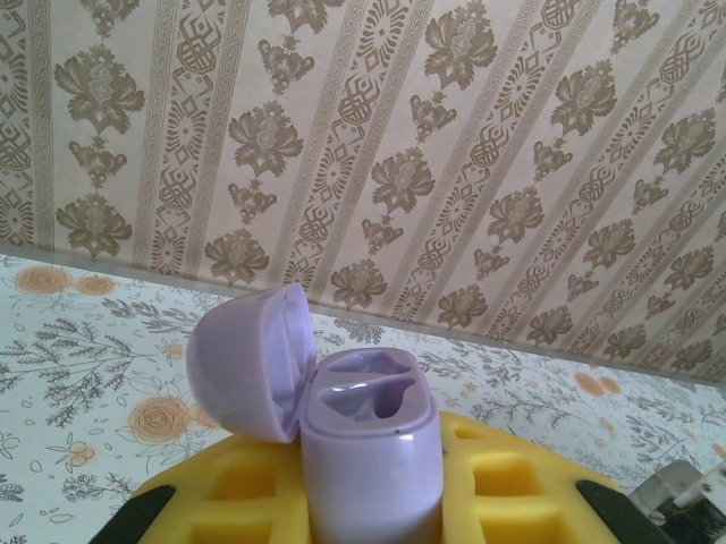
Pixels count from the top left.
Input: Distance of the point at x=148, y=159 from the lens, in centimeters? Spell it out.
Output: Forty-one centimetres
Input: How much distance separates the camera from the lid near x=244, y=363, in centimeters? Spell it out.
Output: Six centimetres
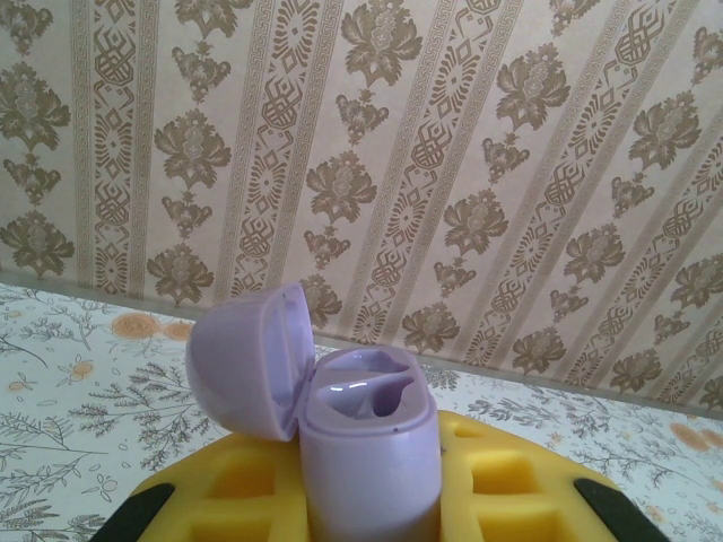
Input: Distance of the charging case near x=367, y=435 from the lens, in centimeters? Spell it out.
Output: Six centimetres
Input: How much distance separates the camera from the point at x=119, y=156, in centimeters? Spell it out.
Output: Forty-one centimetres
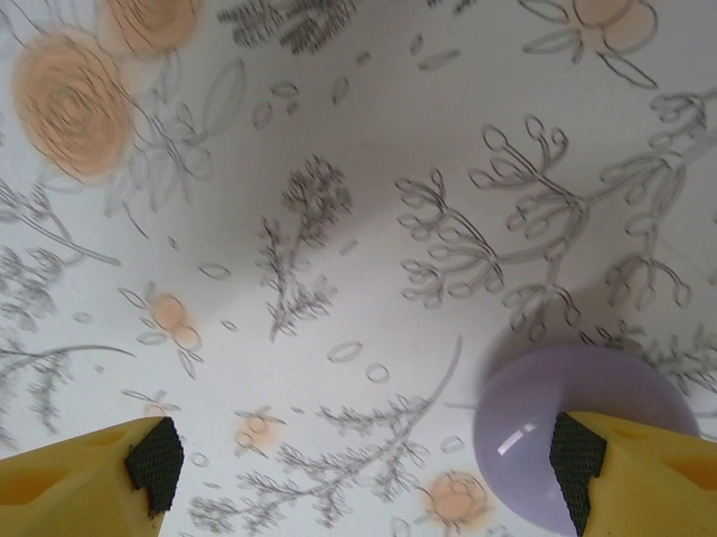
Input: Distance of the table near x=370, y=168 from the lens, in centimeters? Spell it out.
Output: Eleven centimetres
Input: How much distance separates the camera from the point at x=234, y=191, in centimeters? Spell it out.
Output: Twelve centimetres
